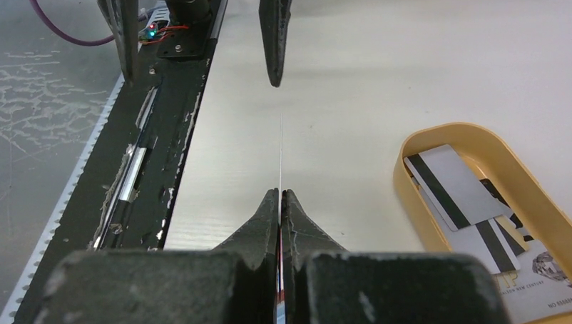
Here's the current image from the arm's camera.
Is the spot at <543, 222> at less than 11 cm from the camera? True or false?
False
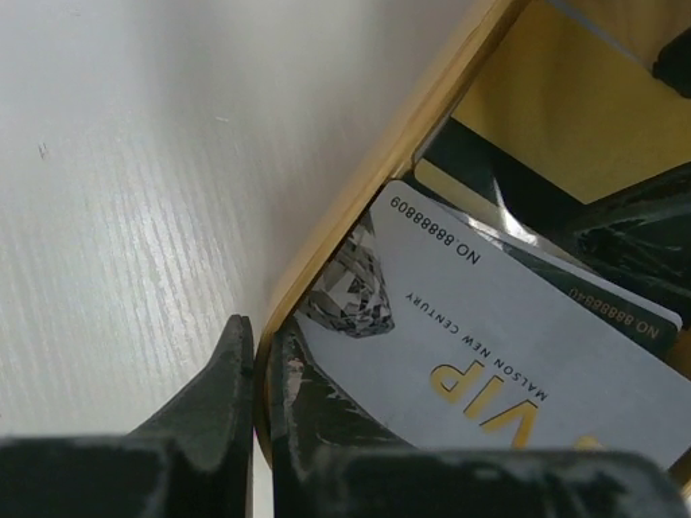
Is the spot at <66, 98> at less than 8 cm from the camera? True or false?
False
